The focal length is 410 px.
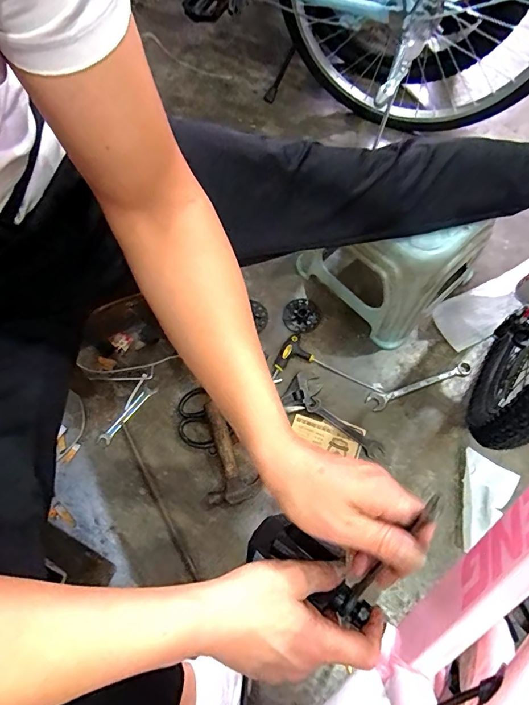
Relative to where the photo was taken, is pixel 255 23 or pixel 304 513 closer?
pixel 304 513

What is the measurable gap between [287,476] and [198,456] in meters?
0.453

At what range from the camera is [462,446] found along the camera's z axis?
733mm

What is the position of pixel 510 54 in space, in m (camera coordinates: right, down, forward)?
(0.496, -0.601, 0.818)

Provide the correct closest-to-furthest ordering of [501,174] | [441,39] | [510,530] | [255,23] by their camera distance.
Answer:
[510,530], [501,174], [441,39], [255,23]

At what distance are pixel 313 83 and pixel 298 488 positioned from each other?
107.2cm

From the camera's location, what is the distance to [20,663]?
8.51 inches

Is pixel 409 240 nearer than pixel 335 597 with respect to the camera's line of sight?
No

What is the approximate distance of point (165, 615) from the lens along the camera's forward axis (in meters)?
0.260

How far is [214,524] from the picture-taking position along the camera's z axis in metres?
0.690

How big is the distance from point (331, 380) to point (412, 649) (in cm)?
44.5

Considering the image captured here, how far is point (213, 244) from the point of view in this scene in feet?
1.120

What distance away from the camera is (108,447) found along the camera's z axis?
29.03 inches

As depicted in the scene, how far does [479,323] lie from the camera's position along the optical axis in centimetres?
81.9

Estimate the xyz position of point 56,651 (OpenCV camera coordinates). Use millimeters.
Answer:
(-116, 166, 226)

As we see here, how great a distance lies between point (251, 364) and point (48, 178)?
0.258m

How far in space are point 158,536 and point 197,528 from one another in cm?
6.6

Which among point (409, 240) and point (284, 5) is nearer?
point (409, 240)

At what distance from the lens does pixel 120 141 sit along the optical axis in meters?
0.268

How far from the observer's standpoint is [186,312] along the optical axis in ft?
1.090

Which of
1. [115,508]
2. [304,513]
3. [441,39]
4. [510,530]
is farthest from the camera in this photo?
[441,39]

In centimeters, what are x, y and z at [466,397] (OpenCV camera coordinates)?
(38.4, 8.6, 77.1)

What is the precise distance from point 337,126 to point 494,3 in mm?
376
